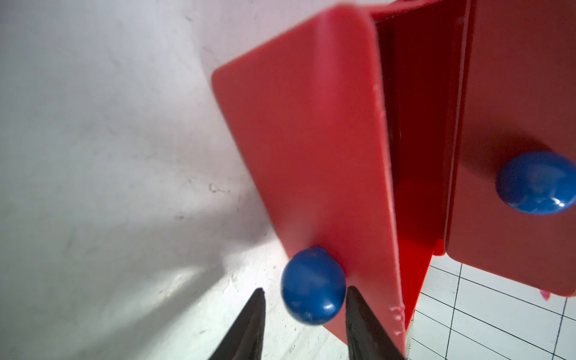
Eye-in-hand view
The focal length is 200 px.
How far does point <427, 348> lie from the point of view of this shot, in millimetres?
Around 577 millimetres.
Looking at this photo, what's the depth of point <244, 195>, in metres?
Around 0.103 metres.
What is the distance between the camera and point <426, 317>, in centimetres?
Around 57.7 centimetres.
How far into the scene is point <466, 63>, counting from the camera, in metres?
Around 0.106 metres.
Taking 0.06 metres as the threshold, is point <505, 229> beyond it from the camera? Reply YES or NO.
YES.
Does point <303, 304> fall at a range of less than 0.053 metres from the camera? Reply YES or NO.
NO.
